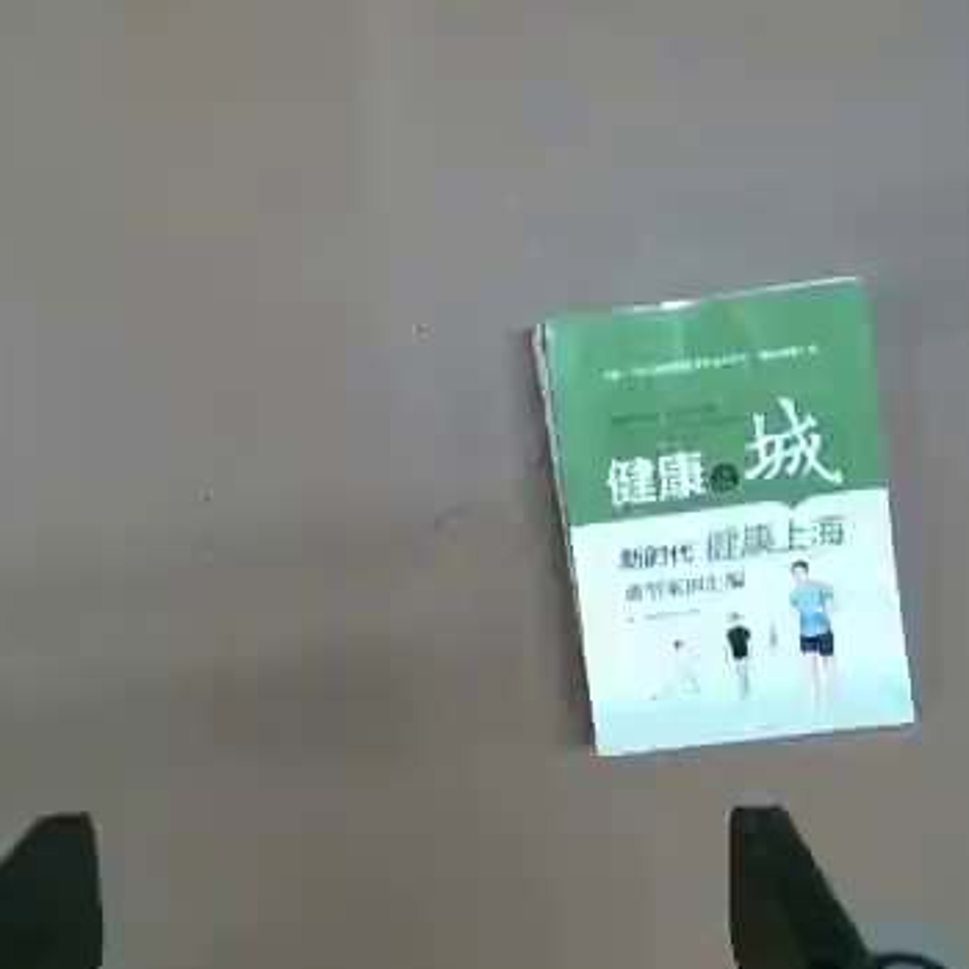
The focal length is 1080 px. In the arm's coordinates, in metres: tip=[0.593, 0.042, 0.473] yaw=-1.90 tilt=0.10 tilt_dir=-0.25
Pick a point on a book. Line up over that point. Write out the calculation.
Book: pixel (715, 436)
Where the gripper would land: (478, 524)
Error right in the picture ≈ 0.128 m
Error up in the picture ≈ 0.050 m
Picture right, in the arm's axes = (cos(yaw), sin(yaw)) = (cos(-1.90), sin(-1.90)) = (-0.323, -0.946)
Picture up, in the arm's axes = (-sin(yaw), cos(yaw)) = (0.946, -0.323)
Move = error right × picture right + error up × picture up = 0.128 × (-0.323, -0.946) + 0.050 × (0.946, -0.323) = (0.006, -0.137) m
Target = tip + move = (0.593, 0.042) + (0.006, -0.137) = (0.599, -0.095) m
Distance to move = √(0.006² + (-0.137)²) = 0.137 m
Lined up before moving (within 0.02 m)? 0.137 ≥ 0.02, so no
